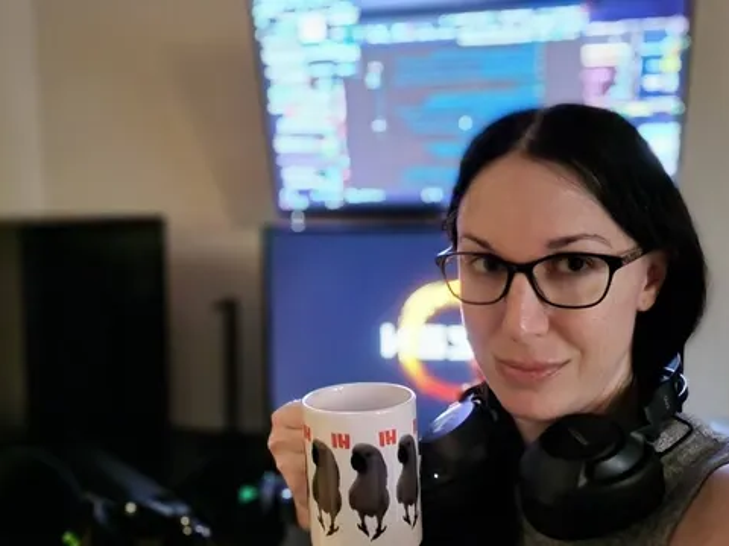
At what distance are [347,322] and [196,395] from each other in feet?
1.82

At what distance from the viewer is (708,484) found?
711 mm

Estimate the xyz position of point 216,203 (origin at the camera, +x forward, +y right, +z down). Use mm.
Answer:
(2115, -319, -149)

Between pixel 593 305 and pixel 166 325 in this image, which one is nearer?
pixel 593 305

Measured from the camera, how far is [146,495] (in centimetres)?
169

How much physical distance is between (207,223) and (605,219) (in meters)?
1.47

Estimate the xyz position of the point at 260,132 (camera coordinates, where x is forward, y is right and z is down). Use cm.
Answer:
(207, -22, -29)

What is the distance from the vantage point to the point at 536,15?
1702 millimetres

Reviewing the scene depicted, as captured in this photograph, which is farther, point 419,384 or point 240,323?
point 240,323

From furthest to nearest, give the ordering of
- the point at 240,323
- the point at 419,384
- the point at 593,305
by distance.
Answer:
the point at 240,323
the point at 419,384
the point at 593,305

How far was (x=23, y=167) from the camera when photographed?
2.22 m

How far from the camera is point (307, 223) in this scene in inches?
75.9

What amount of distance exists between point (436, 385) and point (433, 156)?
0.43 meters

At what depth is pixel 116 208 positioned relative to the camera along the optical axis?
2193 mm

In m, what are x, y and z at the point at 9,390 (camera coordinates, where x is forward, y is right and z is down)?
(1.82, -0.66, 0.22)

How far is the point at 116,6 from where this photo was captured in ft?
6.98

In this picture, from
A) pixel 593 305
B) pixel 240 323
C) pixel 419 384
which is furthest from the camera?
pixel 240 323

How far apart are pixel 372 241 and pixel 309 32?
414mm

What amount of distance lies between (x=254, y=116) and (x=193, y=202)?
0.24 m

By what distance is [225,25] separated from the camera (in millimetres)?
2054

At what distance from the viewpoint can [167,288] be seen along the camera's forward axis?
2.16m

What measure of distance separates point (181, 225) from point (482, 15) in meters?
0.81

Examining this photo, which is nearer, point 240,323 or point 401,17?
point 401,17
